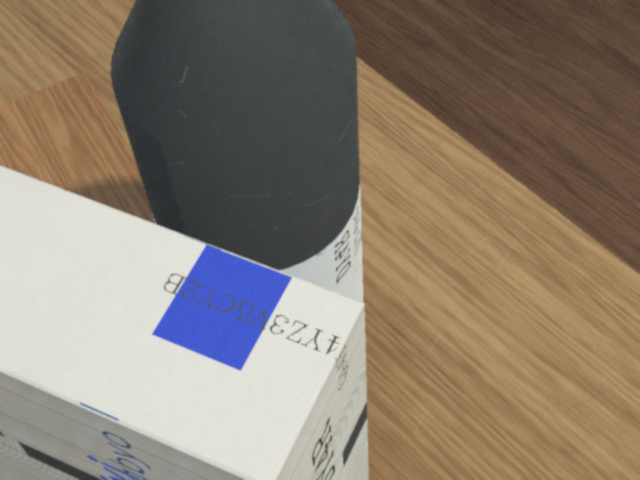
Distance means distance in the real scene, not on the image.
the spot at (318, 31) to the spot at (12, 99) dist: 38.4 centimetres.
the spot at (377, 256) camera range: 60.9 centimetres.
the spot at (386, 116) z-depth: 66.5 centimetres.
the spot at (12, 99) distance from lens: 68.7 centimetres.
